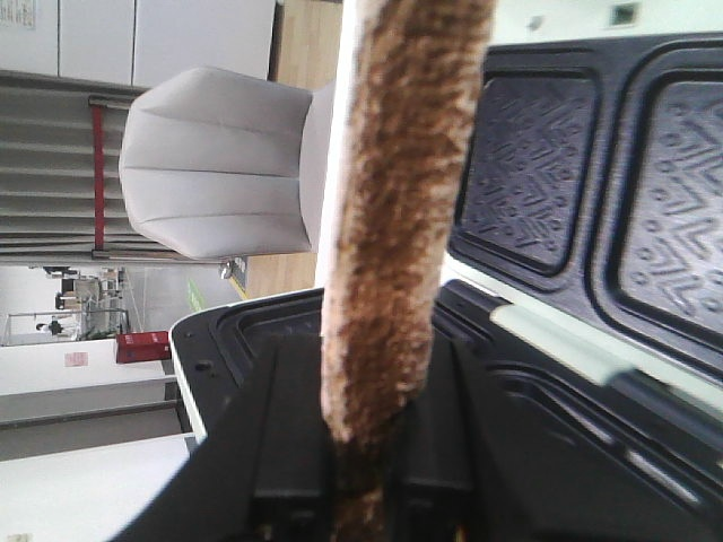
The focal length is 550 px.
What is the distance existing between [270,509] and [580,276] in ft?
0.815

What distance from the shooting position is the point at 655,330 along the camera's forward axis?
0.252 metres

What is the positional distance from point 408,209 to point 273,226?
145.0 cm

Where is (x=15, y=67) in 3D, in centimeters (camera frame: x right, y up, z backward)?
(-158.8, 81.8, -255.3)

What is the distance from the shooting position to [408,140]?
0.239ft

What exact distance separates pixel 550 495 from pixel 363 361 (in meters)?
0.030

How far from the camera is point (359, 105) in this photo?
7.1cm

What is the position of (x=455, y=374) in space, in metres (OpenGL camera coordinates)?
(0.017, -0.023, -0.099)

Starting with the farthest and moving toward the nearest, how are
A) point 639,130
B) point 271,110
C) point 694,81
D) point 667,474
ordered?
point 271,110
point 639,130
point 694,81
point 667,474

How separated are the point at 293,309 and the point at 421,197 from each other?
0.835ft

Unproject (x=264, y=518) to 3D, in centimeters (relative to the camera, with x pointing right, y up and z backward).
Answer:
(-1.3, -3.6, -7.4)

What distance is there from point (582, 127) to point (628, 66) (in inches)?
1.45

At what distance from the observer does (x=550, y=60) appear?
30.5 cm

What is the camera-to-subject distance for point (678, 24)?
24.1 cm

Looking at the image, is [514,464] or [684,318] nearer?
[514,464]

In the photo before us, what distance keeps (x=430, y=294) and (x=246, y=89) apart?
1.420 meters

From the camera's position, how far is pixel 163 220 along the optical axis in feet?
4.700

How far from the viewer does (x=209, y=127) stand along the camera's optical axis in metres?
1.457

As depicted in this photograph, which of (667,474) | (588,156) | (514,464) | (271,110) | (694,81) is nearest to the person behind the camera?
(514,464)

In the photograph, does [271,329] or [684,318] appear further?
[271,329]

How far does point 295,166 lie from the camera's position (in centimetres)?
158.3

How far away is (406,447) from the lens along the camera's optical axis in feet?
0.272
